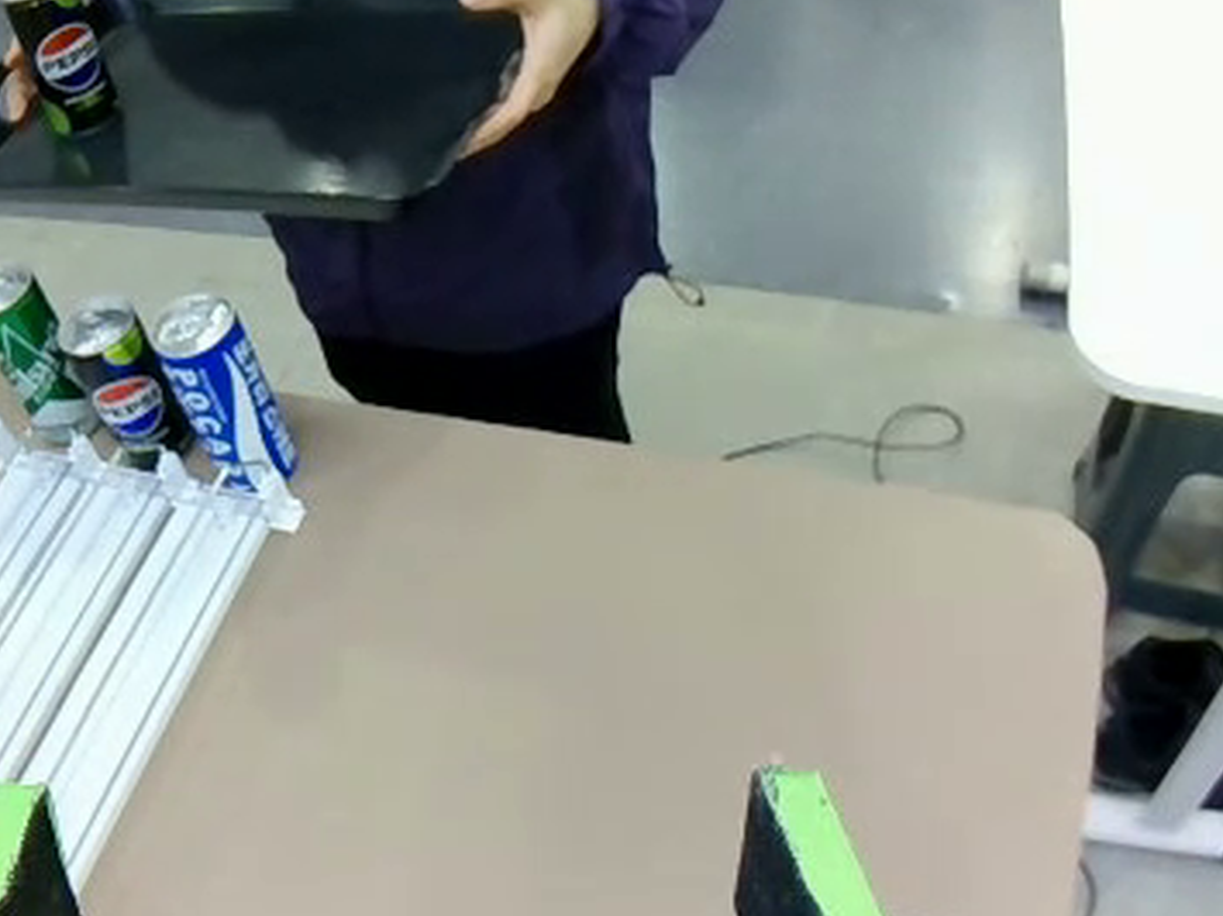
How wide is the blue can seen at column 211, row 370, so I know how far to open the claw in centimetres? 5.3 cm
Quick one: depth of the blue can seen at column 211, row 370 in centimetres? 70.2 cm
The green can seen at column 5, row 301 from the blue can seen at column 211, row 370, distance in centimetres? 16.4 cm
How far is the green can seen at column 5, row 301 from me, looking through this camera in centimetres? 76.0 cm
